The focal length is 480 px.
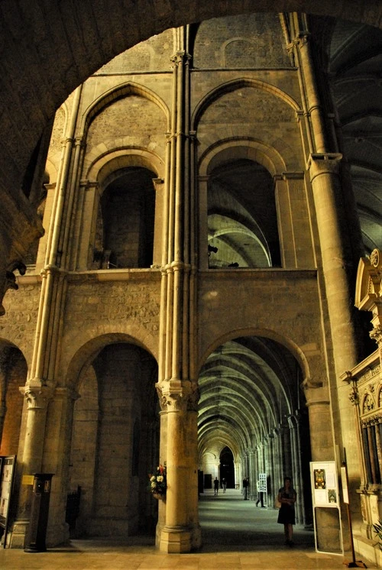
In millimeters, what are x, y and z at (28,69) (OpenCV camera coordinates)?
(-1657, -2203, 4875)

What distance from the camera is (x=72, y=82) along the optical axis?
18.2 ft

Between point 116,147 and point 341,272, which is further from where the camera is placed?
point 116,147

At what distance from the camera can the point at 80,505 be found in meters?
14.0

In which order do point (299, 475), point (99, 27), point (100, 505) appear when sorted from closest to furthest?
point (99, 27) → point (100, 505) → point (299, 475)

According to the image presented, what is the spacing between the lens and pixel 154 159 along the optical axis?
14352 mm

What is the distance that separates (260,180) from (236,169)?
1080mm

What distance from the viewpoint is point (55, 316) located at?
12.2 metres

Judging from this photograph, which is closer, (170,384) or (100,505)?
(170,384)

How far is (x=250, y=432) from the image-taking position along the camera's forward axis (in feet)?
116

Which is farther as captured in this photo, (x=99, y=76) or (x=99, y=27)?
(x=99, y=76)

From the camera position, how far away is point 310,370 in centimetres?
1141

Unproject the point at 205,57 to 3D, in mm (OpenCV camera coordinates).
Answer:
(471, -7579, 15922)

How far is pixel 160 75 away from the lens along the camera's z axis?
15445 mm

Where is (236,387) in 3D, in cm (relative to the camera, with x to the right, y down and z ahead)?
(281, 635, 2953)

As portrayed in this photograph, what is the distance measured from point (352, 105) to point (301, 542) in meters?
15.4

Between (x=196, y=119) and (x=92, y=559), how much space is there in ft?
39.0

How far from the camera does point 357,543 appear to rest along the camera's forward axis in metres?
9.48

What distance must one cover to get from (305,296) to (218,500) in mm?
22948

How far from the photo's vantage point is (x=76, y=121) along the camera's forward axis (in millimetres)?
14930

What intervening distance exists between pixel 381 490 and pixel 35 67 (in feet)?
28.5

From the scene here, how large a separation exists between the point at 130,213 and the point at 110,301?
5.73 metres

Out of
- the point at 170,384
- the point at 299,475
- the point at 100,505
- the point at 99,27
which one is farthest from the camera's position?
the point at 299,475
